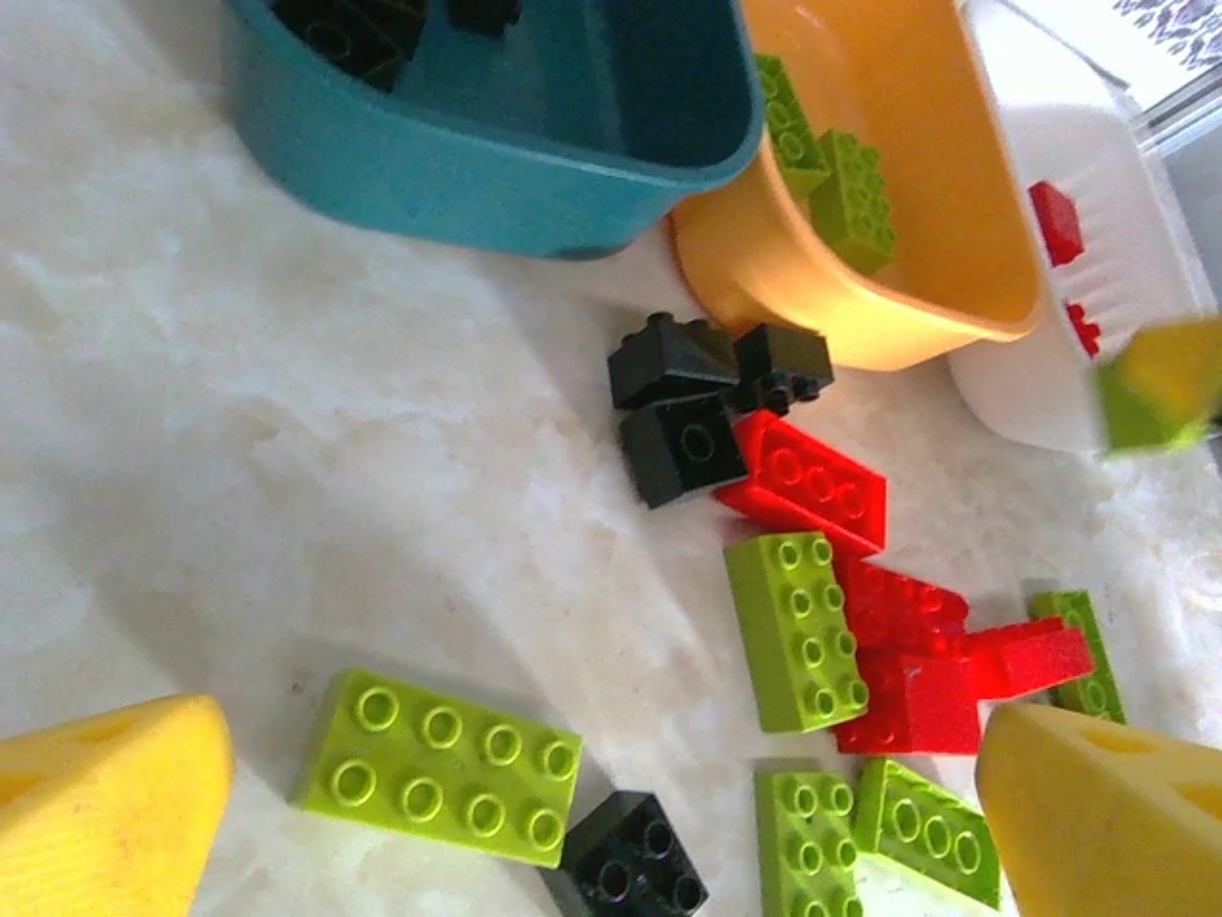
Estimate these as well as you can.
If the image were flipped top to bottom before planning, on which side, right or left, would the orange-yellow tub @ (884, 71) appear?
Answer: Right.
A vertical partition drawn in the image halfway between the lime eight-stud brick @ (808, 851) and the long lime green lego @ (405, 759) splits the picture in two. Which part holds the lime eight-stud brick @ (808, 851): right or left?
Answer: Right.
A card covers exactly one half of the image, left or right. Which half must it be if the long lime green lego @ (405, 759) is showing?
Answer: Right.
